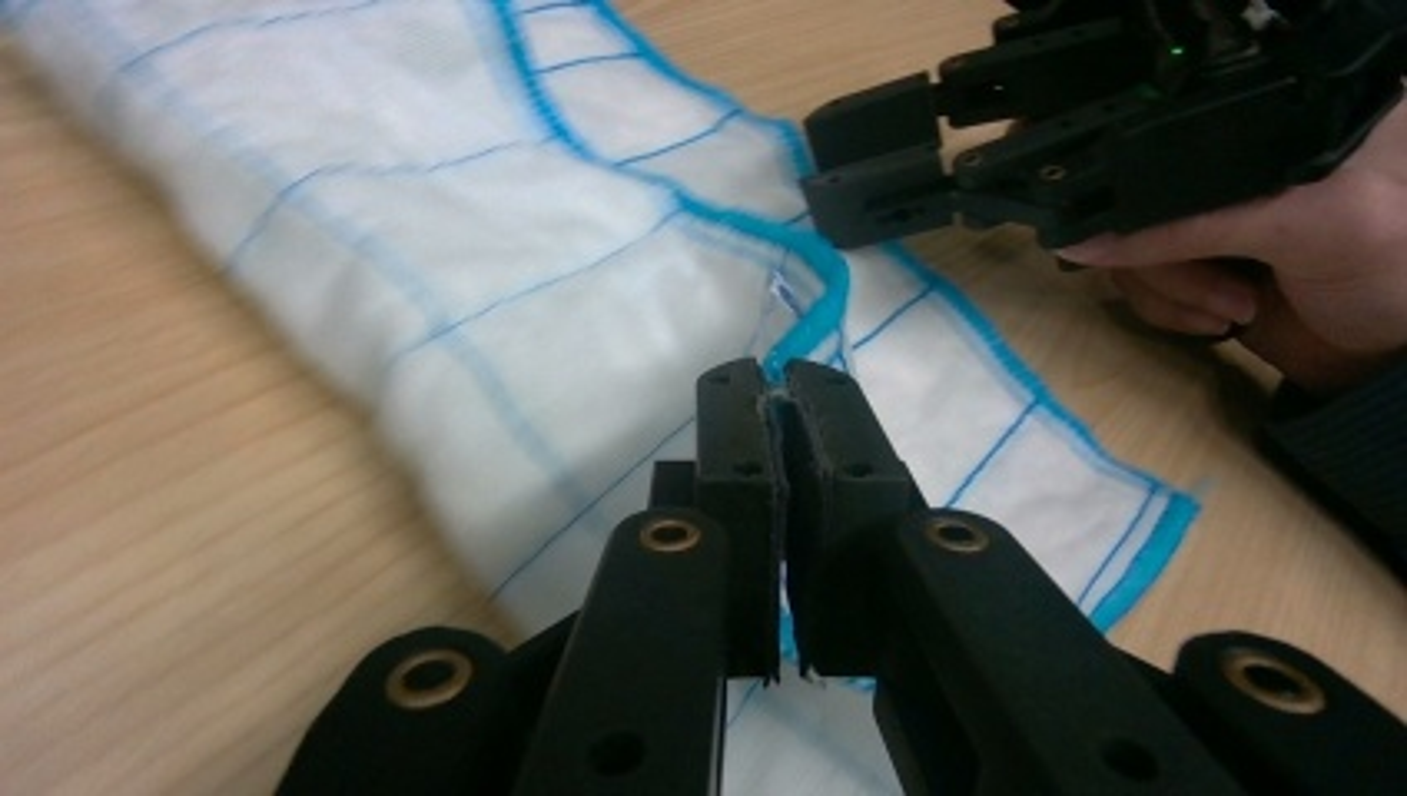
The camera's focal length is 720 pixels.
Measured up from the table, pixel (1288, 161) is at 0.08 m.
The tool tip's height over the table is 0.05 m.
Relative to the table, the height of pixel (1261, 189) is 0.07 m.
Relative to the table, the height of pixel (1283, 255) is 0.06 m.
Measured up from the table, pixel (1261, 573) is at 0.00 m.
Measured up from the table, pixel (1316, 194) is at 0.08 m.
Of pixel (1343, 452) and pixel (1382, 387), pixel (1382, 387) is higher.
